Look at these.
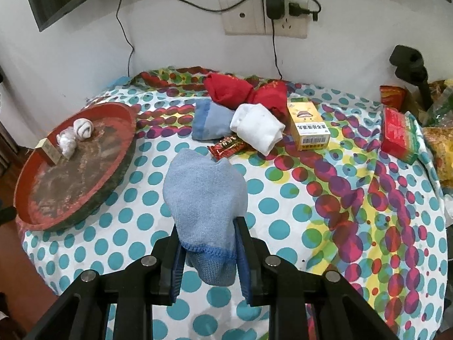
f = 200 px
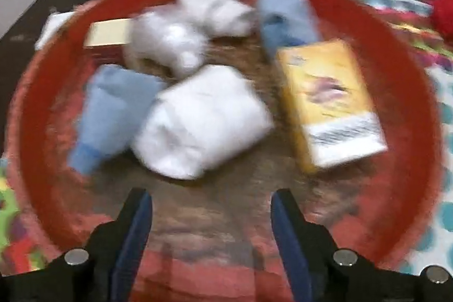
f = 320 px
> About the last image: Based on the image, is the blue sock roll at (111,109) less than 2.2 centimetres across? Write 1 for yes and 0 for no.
0
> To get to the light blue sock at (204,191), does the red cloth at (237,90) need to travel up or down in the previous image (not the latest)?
Down
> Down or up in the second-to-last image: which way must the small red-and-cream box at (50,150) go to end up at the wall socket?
Up
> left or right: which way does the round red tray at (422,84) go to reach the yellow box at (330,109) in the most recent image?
Left
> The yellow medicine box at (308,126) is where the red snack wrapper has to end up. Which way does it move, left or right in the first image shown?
Right
